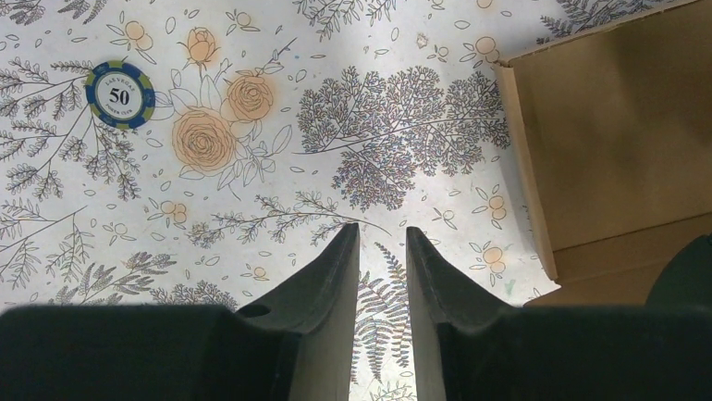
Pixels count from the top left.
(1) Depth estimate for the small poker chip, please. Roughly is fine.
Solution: 23 cm or so.
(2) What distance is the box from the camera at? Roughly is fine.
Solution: It's roughly 23 cm from the lens.
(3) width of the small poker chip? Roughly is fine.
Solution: Approximately 4 cm.
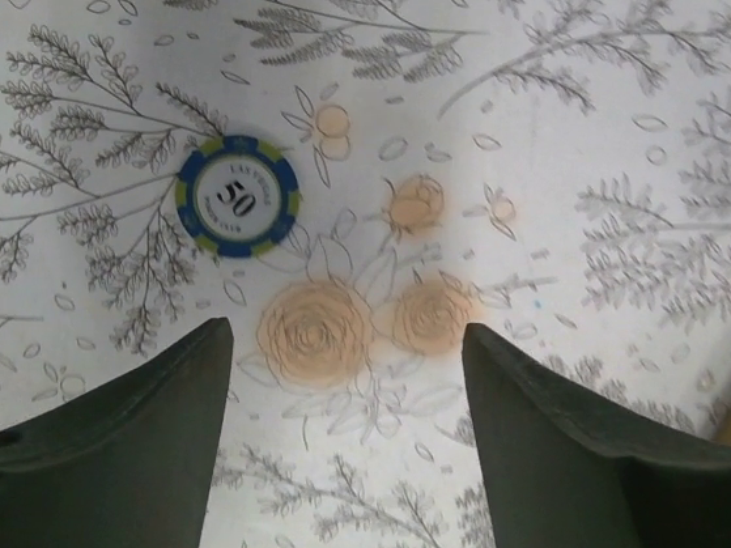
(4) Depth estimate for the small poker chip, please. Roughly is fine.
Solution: 18 cm or so.
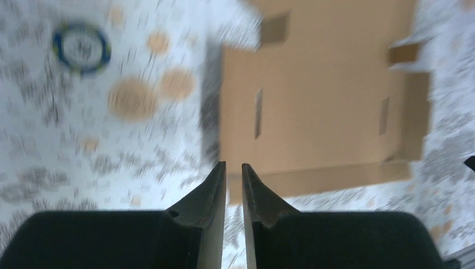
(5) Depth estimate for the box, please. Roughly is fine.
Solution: 29 cm or so.
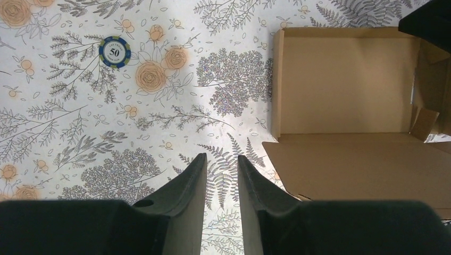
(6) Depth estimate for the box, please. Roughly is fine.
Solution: 31 cm or so.
